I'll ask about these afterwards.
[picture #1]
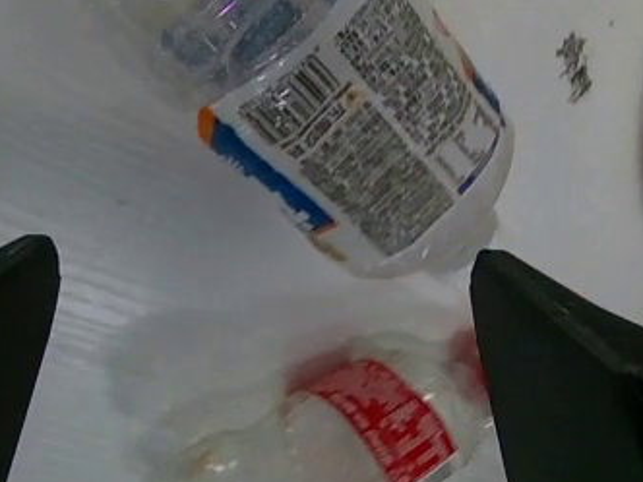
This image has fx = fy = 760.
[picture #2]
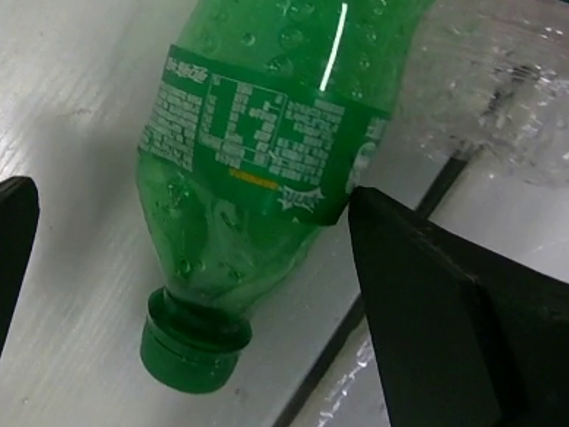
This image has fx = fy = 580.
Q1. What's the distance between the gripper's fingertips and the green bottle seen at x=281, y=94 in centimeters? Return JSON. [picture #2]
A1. {"estimate_cm": 3.9}

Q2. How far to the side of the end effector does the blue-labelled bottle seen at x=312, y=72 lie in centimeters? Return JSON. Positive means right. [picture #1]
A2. {"right_cm": 1.0}

